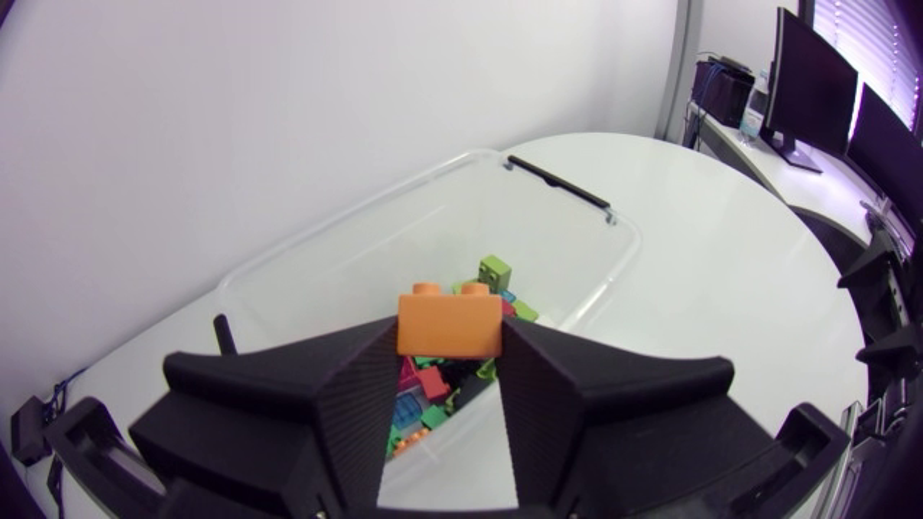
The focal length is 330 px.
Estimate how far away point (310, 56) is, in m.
0.417
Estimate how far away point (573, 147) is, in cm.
72.0
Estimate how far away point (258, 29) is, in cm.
34.8
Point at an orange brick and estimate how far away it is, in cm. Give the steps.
Location: (447, 323)
Opposite edges: (449, 294), (449, 356)
Span in the image = 356 − 294 = 62 px
Real span ≈ 2.1 cm
Depth = focal length × real span ÷ span in the image = 330 × 2.1 ÷ 62 = 11.2 cm
